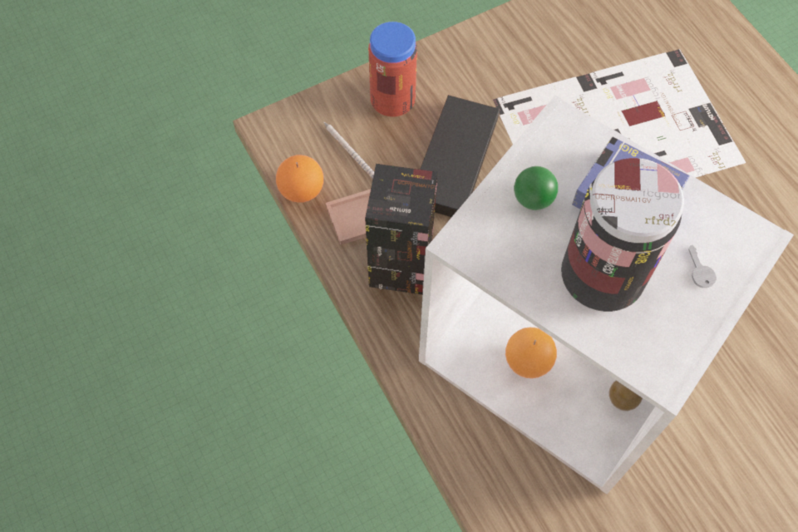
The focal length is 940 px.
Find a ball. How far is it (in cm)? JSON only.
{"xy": [623, 397], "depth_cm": 111.0}
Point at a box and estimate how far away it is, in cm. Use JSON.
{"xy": [459, 150], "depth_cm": 128.7}
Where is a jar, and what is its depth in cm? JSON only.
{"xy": [622, 233], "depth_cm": 74.9}
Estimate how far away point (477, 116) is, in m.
1.312
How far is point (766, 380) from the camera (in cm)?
116.8
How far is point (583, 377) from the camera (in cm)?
115.8
